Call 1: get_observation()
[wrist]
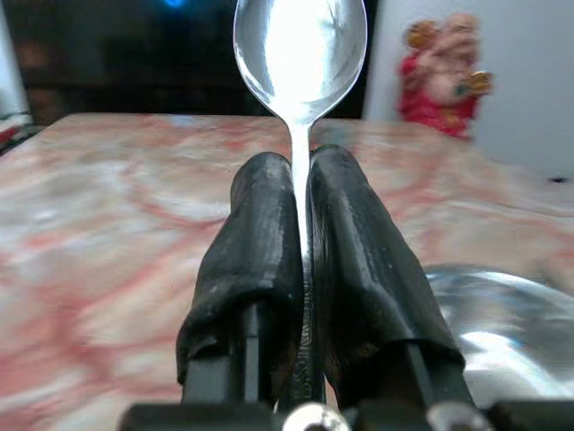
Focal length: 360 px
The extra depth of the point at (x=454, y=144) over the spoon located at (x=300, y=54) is 768 mm.
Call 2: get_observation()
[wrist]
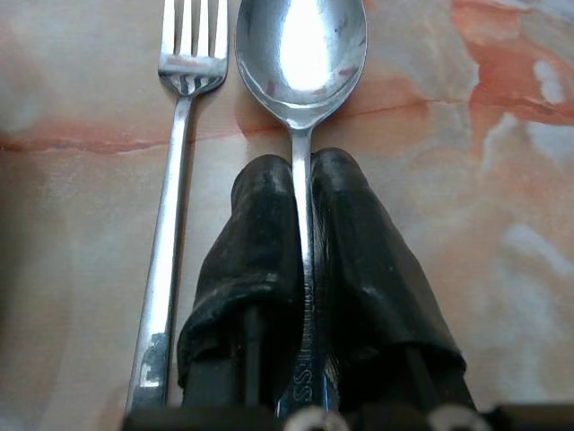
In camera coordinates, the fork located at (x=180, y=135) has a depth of 112 mm.
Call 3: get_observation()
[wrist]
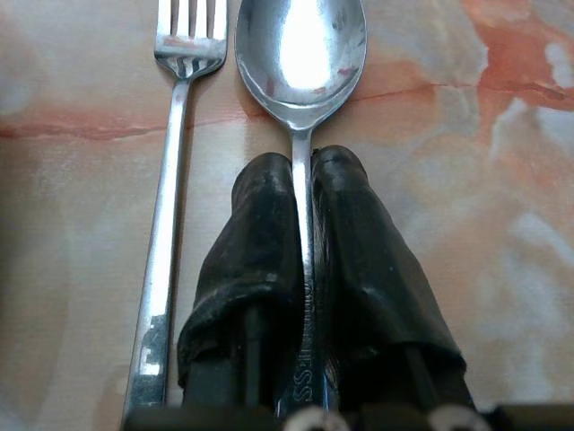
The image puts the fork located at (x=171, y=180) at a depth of 95 mm.
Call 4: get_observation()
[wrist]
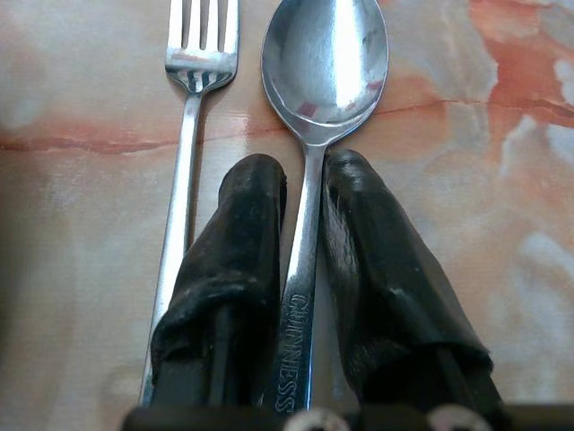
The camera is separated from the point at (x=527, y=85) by 134 mm.
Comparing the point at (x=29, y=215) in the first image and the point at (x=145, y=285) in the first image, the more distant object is the point at (x=29, y=215) in the first image.
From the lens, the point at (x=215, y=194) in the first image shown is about 487 mm away.
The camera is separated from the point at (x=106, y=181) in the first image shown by 501 mm.
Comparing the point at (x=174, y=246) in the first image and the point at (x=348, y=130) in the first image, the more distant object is the point at (x=348, y=130) in the first image.
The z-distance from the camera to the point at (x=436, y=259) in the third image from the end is 106 mm.
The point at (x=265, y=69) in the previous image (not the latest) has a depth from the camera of 108 mm.
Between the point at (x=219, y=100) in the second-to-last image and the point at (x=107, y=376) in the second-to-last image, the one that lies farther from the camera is the point at (x=219, y=100) in the second-to-last image.
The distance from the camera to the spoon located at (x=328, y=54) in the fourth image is 119 mm.
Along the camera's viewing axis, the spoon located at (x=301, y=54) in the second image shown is 117 mm out.
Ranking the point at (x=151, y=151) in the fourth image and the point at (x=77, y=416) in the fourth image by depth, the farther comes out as the point at (x=151, y=151) in the fourth image.
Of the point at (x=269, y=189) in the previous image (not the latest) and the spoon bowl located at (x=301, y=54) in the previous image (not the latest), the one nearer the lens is the point at (x=269, y=189) in the previous image (not the latest).
